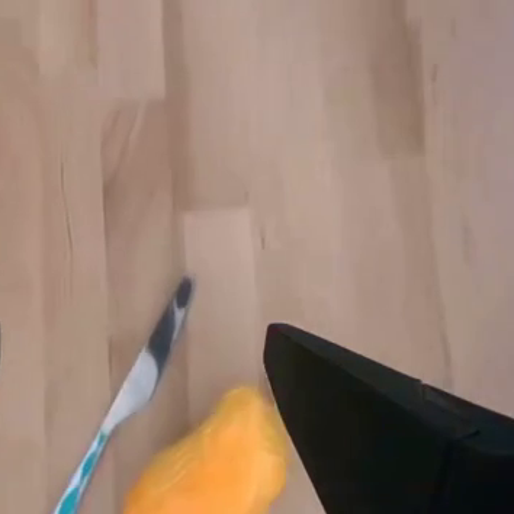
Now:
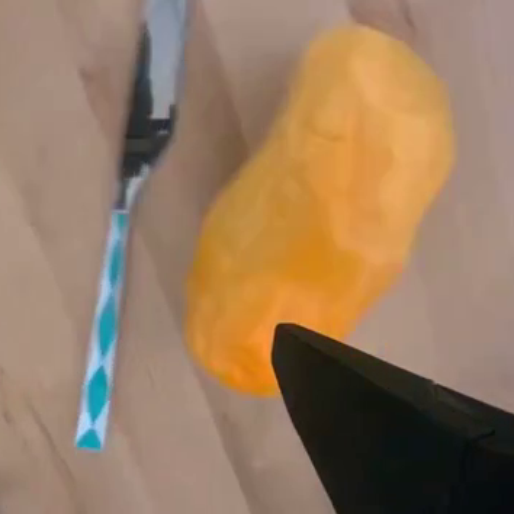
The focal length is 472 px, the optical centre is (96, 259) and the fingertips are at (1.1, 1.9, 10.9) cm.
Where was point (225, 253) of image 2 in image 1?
[153, 489]
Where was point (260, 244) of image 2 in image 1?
[172, 492]
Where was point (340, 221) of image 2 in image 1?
[215, 497]
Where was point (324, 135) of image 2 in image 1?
[220, 446]
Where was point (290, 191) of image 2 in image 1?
[195, 468]
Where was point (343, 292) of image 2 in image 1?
out of view
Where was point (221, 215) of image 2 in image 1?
[156, 465]
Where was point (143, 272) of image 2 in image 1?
[103, 478]
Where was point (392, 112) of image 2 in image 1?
[256, 448]
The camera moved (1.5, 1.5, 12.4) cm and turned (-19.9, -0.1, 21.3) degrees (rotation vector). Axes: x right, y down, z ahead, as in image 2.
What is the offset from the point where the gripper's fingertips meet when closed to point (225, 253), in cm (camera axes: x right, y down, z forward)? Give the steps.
Match in image 1: (153, 489)
Lens distortion: small
Corrected for the turn = (153, 489) rotated by (19.9, 0.1, -21.3) degrees = (193, 280)
Disparity in x = 193 − 225 = -32 px
Pixels from centre = 193 − 96 = 97 px
Depth = (focal length × move right − pixels from centre × move ahead) / disparity = (472 × 1.5 − 97 × 12.4) / (-32) = (708 − 1202.8) / (-32) = -494.8 / (-32) = 15.5 cm
Right of the camera = (x − centre x) × depth / focal length = (225 − 96) × 15.5 / 472 = 4.2 cm
Down from the camera = (y − centre y) × depth / focal length = (253 − 259) × 15.5 / 472 = -0.2 cm
Offset = (right, down, depth) − fingertips = (4.2, -0.2, 15.5) − (1.1, 1.9, 10.9) = (3.1, -2.1, 4.6) cm
Is that point where the fingertips would close? no
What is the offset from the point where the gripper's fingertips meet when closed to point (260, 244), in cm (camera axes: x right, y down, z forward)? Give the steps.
Match in image 1: (172, 492)
Lens distortion: small
Corrected for the turn = (172, 492) rotated by (19.9, 0.1, -21.3) degrees = (210, 277)
Disparity in x = 210 − 260 = -50 px
Pixels from centre = 210 − 96 = 114 px
Depth = (focal length × move right − pixels from centre × move ahead) / disparity = (472 × 1.5 − 114 × 12.4) / (-50) = (708 − 1413.6) / (-50) = -705.6 / (-50) = 14.1 cm
Right of the camera = (x − centre x) × depth / focal length = (260 − 96) × 14.1 / 472 = 4.9 cm
Down from the camera = (y − centre y) × depth / focal length = (244 − 259) × 14.1 / 472 = -0.4 cm
Offset = (right, down, depth) − fingertips = (4.9, -0.4, 14.1) − (1.1, 1.9, 10.9) = (3.8, -2.3, 3.2) cm
Is that point where the fingertips would close? no
